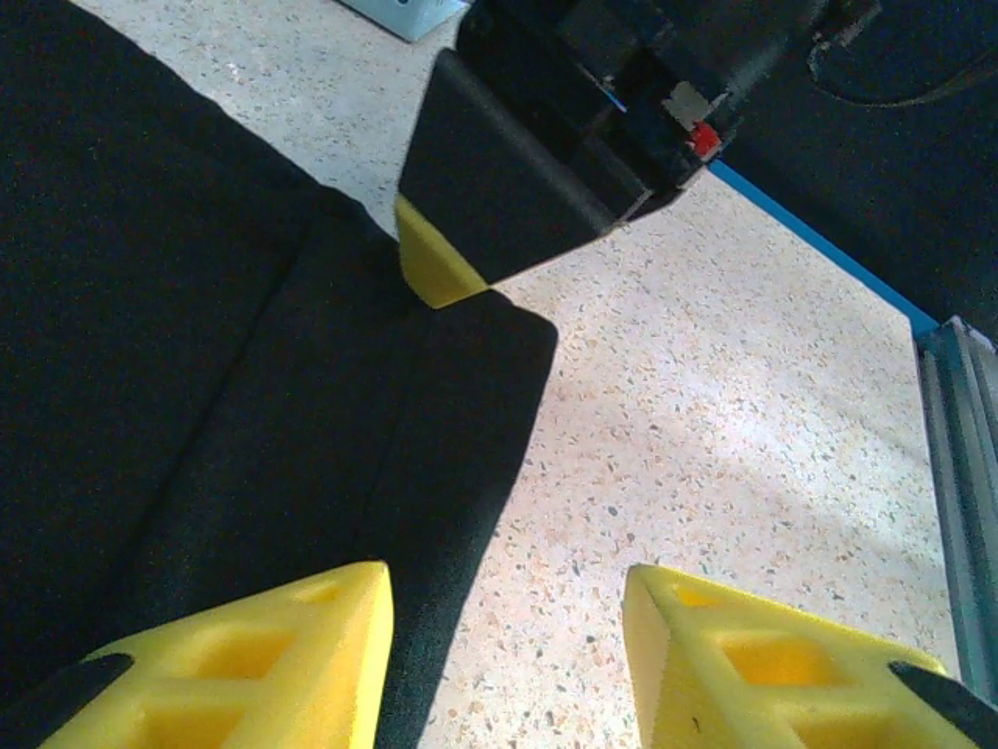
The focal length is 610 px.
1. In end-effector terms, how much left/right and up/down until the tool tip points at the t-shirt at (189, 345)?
left by 9.2 cm / up by 0.1 cm
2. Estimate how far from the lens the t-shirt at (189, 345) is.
~17.4 cm
